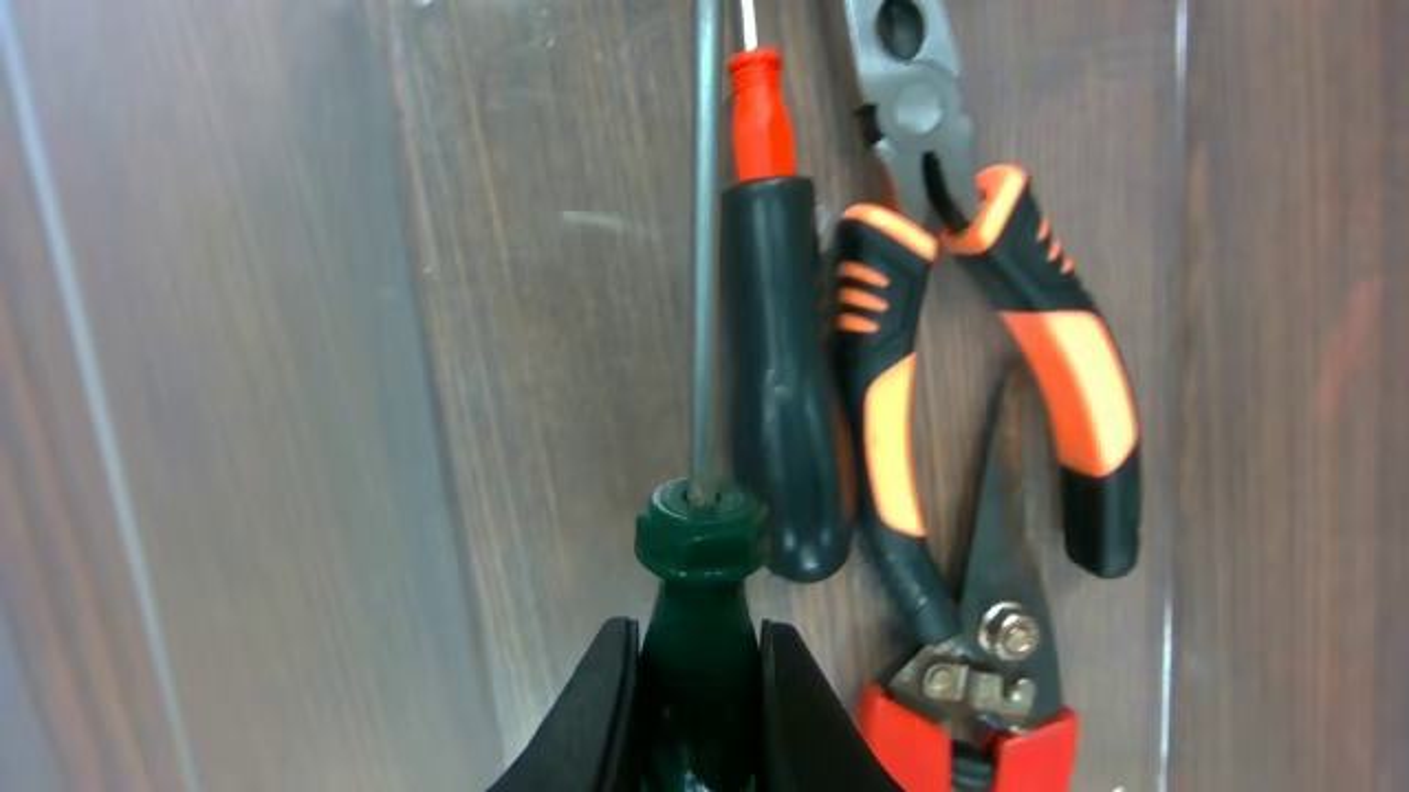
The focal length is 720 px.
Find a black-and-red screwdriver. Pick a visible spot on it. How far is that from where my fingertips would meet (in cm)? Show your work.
Where the fingertips would meet: pixel (696, 655), depth: about 9.5 cm
Black-and-red screwdriver: pixel (789, 430), depth: about 12.6 cm
Ahead = object depth - fingertip depth = 12.6 - 9.5 = 3.1 cm
Right of the fingertips: about 1.6 cm
Down from the fingertips: about -2.8 cm
Distance = sqrt(ahead^2 + right^2 + down^2) = sqrt(3.1^2 + 1.6^2 + (-2.8)^2) = 4.5 cm
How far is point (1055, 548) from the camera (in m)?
0.169
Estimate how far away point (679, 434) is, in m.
0.152
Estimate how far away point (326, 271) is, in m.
0.138
